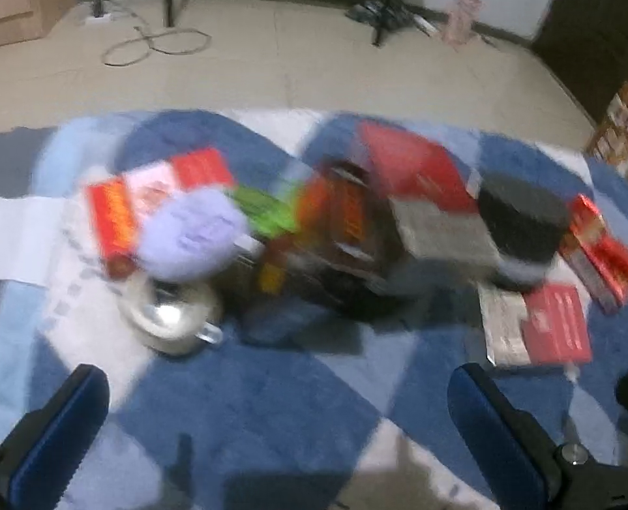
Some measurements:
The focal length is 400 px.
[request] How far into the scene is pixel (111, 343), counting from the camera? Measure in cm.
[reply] 19.1 centimetres
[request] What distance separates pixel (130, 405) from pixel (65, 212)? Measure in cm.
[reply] 13.5 centimetres
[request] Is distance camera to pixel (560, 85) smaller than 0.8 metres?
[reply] No
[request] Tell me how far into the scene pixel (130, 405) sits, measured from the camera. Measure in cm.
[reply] 17.7 centimetres
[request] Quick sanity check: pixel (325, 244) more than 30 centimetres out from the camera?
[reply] No
